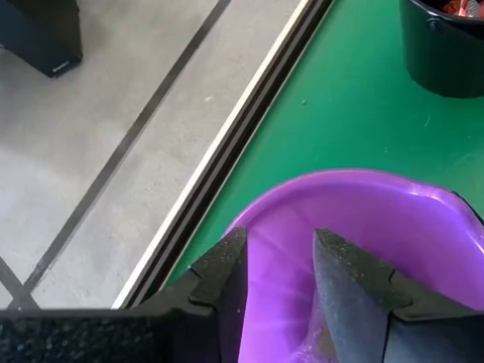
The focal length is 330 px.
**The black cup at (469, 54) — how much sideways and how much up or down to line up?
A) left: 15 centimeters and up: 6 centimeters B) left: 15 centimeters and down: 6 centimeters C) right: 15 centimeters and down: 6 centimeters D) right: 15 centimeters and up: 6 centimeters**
D

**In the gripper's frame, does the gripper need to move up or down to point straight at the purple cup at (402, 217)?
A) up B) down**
B

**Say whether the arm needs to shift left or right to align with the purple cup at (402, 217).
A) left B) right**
B

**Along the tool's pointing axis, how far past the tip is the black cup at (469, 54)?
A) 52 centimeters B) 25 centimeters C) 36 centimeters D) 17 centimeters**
D

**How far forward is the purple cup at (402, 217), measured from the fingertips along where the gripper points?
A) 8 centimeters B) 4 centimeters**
A

